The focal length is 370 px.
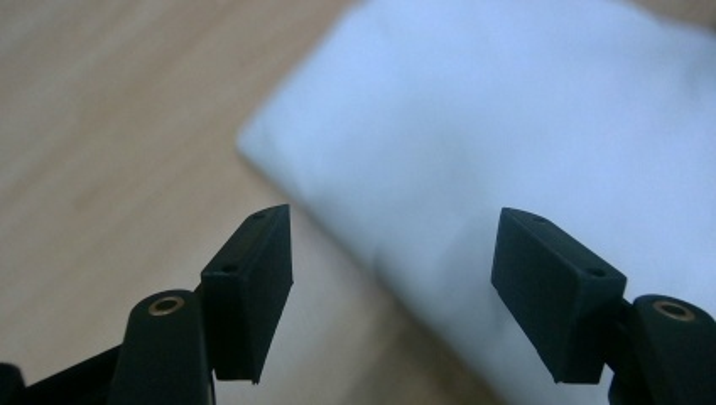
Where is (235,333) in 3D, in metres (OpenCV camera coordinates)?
(-0.023, 0.025, 0.069)

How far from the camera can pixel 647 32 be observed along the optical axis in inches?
6.42

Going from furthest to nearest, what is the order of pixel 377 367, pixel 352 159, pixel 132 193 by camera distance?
pixel 132 193
pixel 352 159
pixel 377 367

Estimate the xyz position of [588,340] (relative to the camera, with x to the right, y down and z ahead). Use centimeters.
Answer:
(4.2, 2.5, 6.7)

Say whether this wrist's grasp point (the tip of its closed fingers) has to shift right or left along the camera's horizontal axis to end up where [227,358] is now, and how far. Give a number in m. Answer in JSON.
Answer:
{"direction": "left", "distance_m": 0.035}

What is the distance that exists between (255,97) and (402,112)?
0.084 m

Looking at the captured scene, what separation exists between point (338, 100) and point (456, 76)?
56 millimetres

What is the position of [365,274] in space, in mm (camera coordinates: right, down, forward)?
(3, 29, 149)

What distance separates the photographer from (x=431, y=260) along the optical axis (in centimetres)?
14.3

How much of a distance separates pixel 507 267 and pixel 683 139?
0.111 meters

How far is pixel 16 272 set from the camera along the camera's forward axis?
181 millimetres

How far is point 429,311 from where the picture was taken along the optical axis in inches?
5.40

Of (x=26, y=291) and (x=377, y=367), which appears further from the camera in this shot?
(x=26, y=291)

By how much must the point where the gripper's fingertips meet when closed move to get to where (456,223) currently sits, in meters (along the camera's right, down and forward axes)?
(0.030, 0.001, 0.032)

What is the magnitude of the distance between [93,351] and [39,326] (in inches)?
1.33

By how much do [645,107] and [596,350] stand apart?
12.9 cm

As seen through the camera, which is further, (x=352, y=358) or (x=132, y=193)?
(x=132, y=193)

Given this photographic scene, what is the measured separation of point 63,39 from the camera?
25.0 cm

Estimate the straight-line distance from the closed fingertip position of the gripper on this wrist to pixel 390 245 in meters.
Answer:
0.036

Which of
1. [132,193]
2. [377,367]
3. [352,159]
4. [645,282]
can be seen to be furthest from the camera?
[132,193]

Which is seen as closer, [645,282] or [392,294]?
[645,282]

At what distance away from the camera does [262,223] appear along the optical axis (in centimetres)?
9.0

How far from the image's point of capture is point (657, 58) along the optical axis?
157 mm

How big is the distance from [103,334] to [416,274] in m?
0.139

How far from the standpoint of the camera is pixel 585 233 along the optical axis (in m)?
0.133

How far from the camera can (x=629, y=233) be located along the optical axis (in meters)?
0.134

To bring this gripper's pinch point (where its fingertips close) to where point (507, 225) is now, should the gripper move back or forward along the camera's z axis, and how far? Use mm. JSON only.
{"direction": "back", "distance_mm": 22}
